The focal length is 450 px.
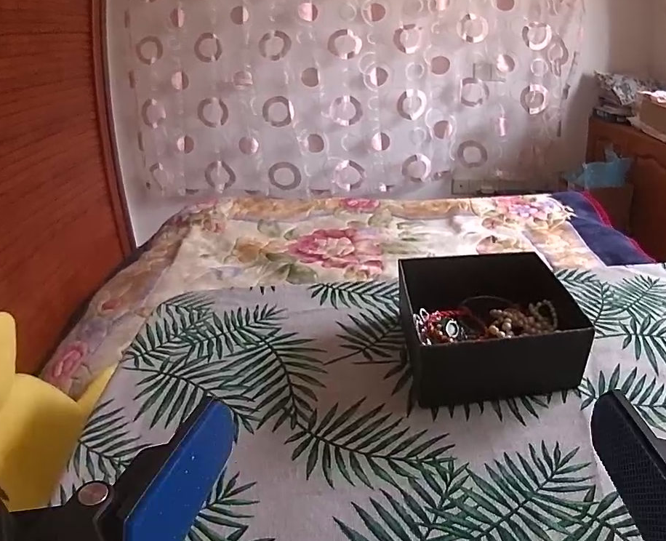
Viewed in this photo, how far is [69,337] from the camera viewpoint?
0.832m

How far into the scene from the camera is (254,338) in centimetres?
40.1

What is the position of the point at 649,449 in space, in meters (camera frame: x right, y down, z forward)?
(0.065, 0.039, 0.071)

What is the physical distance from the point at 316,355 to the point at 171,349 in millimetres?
140

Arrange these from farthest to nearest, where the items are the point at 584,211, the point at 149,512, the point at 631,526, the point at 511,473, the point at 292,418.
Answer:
1. the point at 584,211
2. the point at 292,418
3. the point at 511,473
4. the point at 631,526
5. the point at 149,512

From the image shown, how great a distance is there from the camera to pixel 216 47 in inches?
74.96

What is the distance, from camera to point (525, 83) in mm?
1914

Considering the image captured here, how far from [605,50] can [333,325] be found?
7.578 ft

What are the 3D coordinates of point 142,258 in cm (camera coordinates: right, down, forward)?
(-54.7, -3.3, 119.3)

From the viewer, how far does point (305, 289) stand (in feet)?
1.543

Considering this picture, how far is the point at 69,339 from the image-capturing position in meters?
0.826

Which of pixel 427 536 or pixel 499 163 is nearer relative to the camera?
pixel 427 536

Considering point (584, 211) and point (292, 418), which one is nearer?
point (292, 418)

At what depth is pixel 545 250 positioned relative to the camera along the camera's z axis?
1135 mm

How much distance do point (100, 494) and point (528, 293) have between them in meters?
0.381

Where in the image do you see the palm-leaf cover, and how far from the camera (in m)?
[384, 505], 0.236 m

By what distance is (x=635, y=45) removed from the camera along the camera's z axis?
1767 millimetres

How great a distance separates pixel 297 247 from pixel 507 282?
36.02 inches
